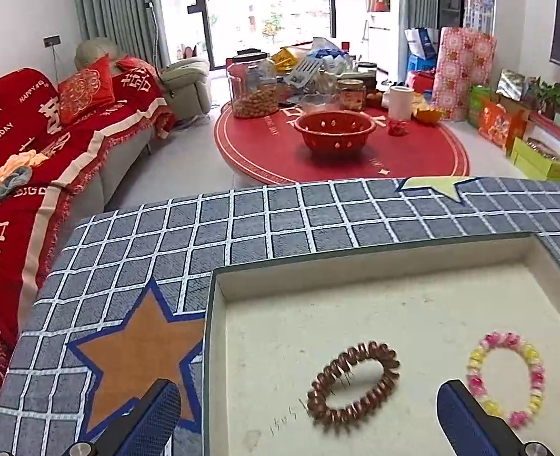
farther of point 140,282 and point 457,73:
Point 457,73.
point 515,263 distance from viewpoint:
25 cm.
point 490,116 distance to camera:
184 cm.
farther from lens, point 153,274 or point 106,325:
Point 153,274.
